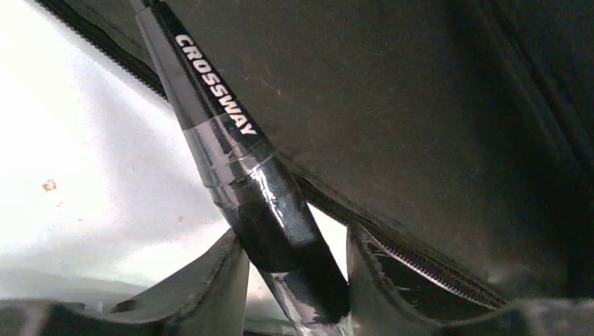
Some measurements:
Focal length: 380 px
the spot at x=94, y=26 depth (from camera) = 13.3 cm
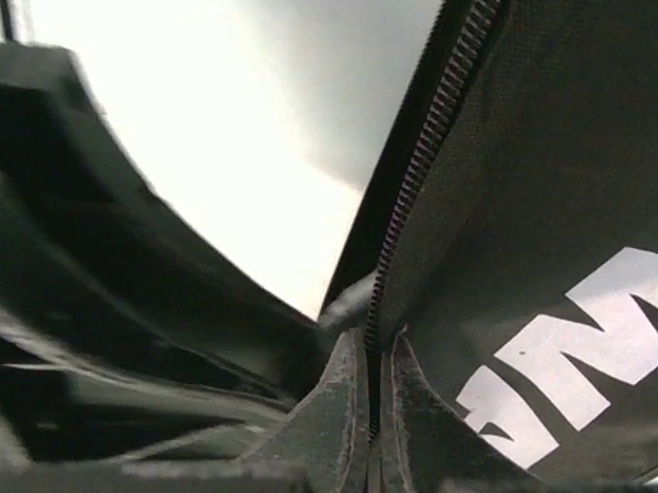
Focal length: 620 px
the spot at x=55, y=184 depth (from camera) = 14.2 cm
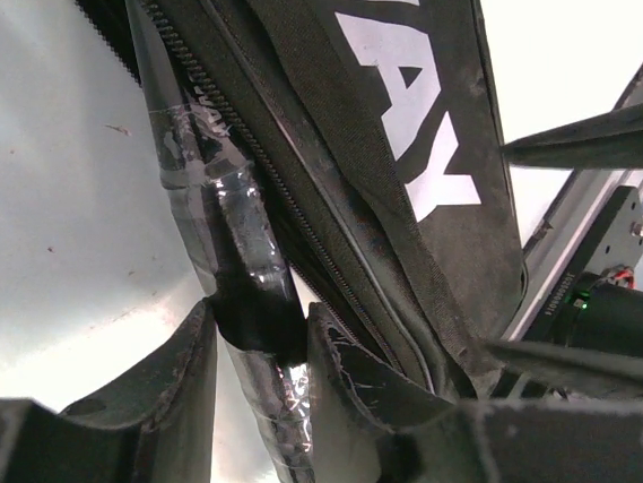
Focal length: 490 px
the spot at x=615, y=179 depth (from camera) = 36.0 cm
